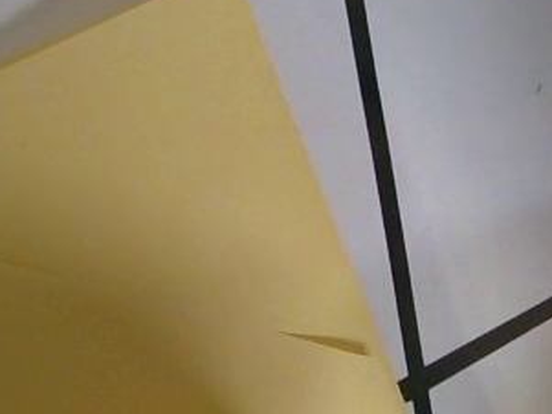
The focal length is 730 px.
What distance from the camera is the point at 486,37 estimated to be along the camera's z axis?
0.128 m

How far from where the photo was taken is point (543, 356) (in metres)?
0.138

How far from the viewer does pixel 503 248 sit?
130mm

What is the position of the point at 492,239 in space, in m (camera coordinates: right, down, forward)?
(0.038, 0.006, 0.128)

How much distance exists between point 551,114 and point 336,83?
0.055 m

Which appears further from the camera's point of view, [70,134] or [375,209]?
[375,209]

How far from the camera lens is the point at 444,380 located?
119 millimetres

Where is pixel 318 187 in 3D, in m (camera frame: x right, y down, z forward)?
(0.006, -0.003, 0.102)

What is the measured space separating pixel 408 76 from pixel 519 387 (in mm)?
61

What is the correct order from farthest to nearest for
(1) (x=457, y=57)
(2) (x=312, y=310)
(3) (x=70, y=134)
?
(1) (x=457, y=57) > (2) (x=312, y=310) > (3) (x=70, y=134)

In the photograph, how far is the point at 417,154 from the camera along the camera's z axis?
0.116 m

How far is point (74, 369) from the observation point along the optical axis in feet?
0.256

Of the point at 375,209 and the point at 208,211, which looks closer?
the point at 208,211

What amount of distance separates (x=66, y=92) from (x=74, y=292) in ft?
0.072

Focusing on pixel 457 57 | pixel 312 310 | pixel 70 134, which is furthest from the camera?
pixel 457 57

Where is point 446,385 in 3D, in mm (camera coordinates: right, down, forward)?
(28, 30, 120)

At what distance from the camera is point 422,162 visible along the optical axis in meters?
0.117

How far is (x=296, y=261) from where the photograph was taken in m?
0.099

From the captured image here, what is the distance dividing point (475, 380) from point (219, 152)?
0.064 m

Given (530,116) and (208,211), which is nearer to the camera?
(208,211)

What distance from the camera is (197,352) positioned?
0.088 metres
